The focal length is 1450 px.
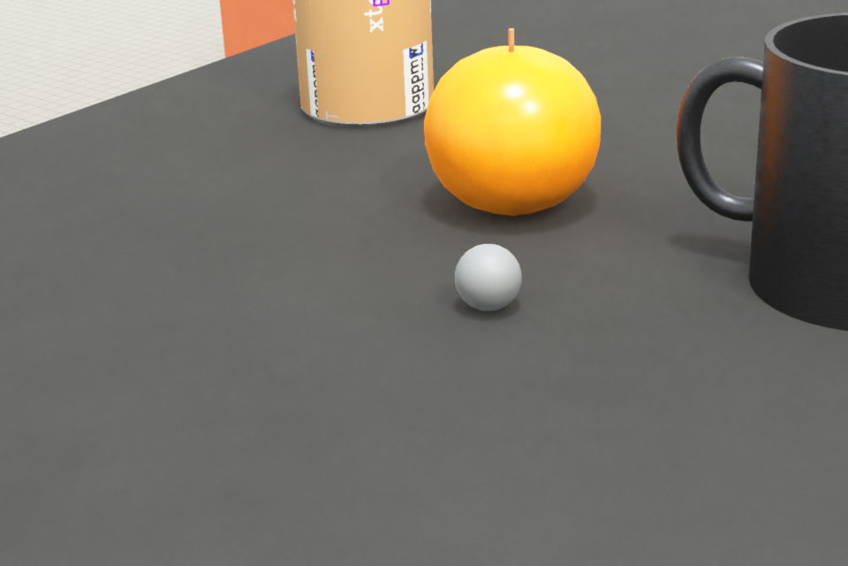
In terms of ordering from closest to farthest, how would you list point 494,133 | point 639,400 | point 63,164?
point 639,400, point 494,133, point 63,164

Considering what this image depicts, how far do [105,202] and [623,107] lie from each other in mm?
286

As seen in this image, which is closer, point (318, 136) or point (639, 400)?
point (639, 400)

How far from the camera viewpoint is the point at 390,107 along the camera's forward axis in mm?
771

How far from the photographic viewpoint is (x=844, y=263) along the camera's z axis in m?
0.541

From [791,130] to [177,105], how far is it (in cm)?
40.1

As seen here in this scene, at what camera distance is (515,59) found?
634 mm

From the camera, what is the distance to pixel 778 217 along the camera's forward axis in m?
0.555

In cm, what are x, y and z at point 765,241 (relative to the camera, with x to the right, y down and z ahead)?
(13.4, -1.6, 56.8)

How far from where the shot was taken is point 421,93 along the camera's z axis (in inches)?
30.79

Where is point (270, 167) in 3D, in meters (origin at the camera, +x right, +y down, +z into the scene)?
(-0.077, -0.058, 0.730)

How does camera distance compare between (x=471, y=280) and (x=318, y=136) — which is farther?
(x=318, y=136)

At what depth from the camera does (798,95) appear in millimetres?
530

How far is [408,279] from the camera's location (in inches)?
23.92

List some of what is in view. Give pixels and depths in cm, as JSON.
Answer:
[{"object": "ball", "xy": [488, 277], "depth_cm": 56.2}]

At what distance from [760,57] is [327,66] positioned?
0.897 ft

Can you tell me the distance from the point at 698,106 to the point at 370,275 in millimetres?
152

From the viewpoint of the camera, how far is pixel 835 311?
55.1 cm
